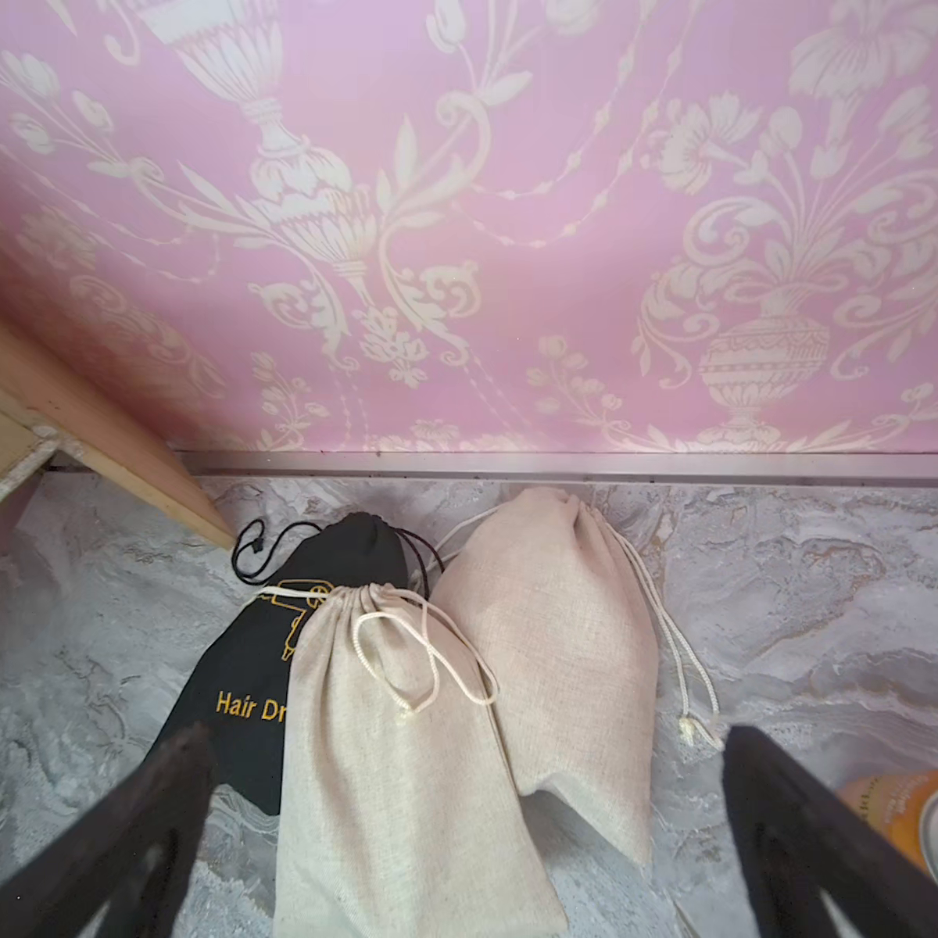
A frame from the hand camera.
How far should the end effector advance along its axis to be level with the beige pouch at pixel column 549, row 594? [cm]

24.2

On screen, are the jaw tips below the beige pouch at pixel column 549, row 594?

yes

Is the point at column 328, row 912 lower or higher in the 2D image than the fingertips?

lower

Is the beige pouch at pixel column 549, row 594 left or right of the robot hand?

right

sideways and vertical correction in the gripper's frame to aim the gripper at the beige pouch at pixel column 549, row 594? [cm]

6.4 right / 16.6 down

